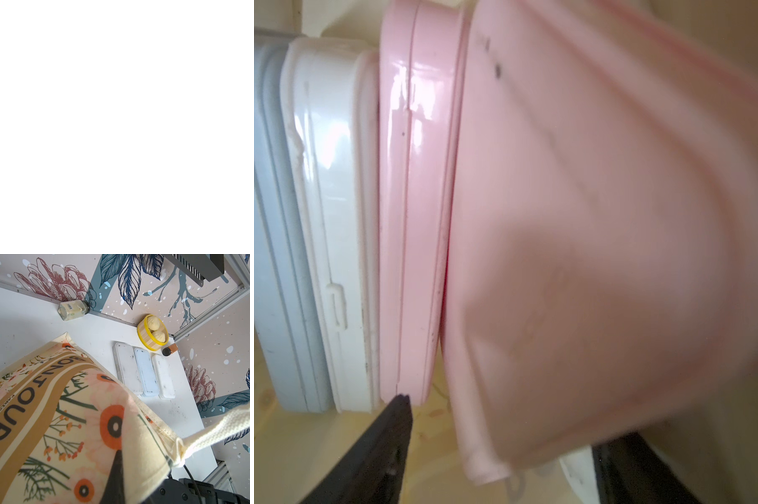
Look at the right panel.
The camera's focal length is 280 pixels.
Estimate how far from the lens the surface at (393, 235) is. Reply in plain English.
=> Estimated at 11.6cm.
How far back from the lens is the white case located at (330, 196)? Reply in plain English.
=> It's about 10.6cm away.
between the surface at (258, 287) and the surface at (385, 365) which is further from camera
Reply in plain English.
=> I think the surface at (385, 365).
